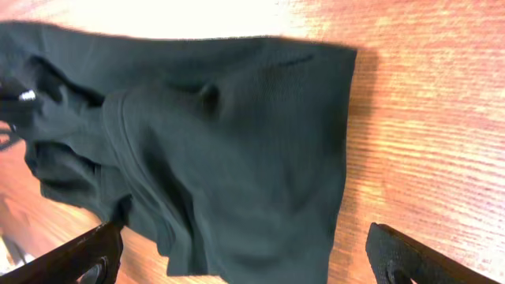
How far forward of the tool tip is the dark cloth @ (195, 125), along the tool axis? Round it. approximately 0.06 m
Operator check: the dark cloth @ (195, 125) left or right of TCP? left
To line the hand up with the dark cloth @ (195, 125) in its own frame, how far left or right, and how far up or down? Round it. 0.03 m left, 0.02 m up
